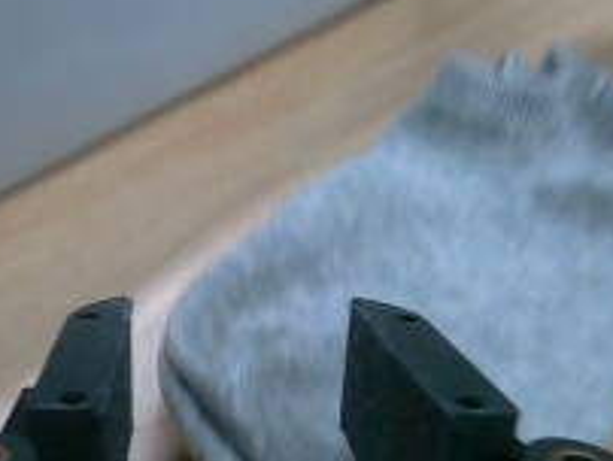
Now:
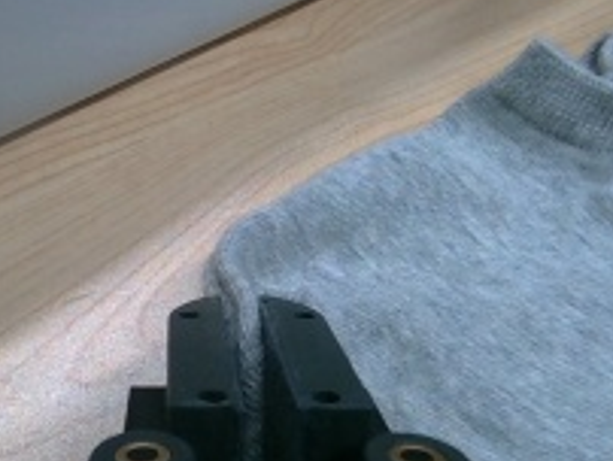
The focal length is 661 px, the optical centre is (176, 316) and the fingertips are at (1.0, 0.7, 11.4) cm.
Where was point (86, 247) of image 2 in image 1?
[30, 336]
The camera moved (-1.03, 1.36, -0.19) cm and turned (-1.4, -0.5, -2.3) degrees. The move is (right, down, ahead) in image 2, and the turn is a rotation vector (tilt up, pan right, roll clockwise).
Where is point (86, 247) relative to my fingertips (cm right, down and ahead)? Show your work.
Match in image 1: (30, 336)
Lens distortion: small
With the camera's turn undone = (30, 336) rotated by (1.4, 0.5, 2.3) degrees = (36, 314)
Disparity in y = 314 - 247 = 67 px
Pixels from centre = 314 - 316 = -2 px
Depth = (focal length * move down - pixels from centre * move ahead) / disparity = (661 * 1.36 - (-2) * (-0.19)) / 67 = (898.96 - 0.38) / 67 = 898.58 / 67 = 13.4 cm
Right of the camera = (x - centre x) * depth / focal length = (86 - 176) * 13.4 / 661 = -1.8 cm
Down from the camera = (y - centre y) * depth / focal length = (247 - 316) * 13.4 / 661 = -1.4 cm
Offset = (right, down, depth) - fingertips = (-1.8, -1.4, 13.4) - (1.0, 0.7, 11.4) = (-2.8, -2.1, 2.0) cm
Would closing now pinch that exact spot? no
